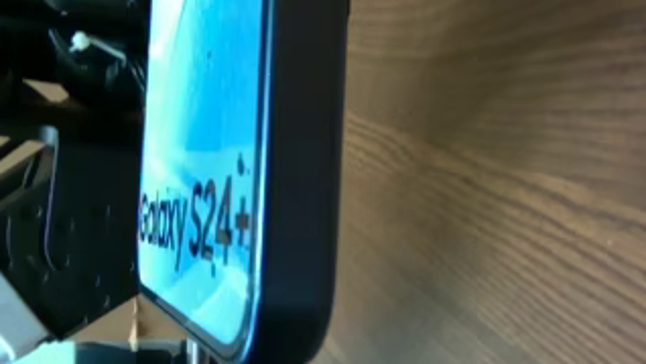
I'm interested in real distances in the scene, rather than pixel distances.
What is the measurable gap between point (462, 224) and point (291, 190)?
0.281m

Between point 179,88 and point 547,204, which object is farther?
point 547,204

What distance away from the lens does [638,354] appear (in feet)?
0.751

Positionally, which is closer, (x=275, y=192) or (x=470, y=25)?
(x=275, y=192)

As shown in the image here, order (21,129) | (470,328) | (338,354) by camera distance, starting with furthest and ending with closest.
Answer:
(338,354) > (470,328) > (21,129)

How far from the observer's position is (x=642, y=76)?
0.230m

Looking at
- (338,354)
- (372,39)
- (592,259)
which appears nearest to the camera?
(592,259)

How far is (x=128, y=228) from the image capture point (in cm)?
22.7

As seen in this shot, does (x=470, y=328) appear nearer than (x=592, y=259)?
No

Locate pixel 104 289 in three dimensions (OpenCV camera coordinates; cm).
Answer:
(-8.0, 3.9, 23.1)

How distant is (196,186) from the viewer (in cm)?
7.7

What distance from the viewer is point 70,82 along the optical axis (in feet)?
0.776

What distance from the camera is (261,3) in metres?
0.057

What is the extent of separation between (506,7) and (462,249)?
0.110 meters

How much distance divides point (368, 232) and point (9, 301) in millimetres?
245

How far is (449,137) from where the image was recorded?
33.9cm

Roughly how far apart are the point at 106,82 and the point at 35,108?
27mm

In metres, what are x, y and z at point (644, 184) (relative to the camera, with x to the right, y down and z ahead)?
(0.101, 0.001, 0.229)

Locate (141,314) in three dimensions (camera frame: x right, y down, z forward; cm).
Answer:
(-24.2, 17.6, 84.7)

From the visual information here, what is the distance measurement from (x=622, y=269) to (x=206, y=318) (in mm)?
201

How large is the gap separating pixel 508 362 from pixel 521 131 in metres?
0.097

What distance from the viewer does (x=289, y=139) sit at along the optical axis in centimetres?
5.6

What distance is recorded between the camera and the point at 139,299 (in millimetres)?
842
